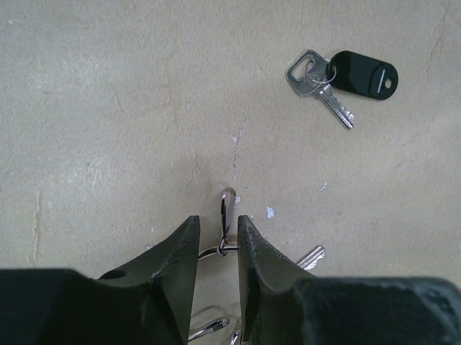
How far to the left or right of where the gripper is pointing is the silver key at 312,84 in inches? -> 2.2 in to the right.
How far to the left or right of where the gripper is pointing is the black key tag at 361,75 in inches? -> 3.3 in to the right.
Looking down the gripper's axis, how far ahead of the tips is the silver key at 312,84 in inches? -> 2.6 in.
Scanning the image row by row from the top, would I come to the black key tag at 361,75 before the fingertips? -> Yes.
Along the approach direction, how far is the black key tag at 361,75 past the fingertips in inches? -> 2.9 in.
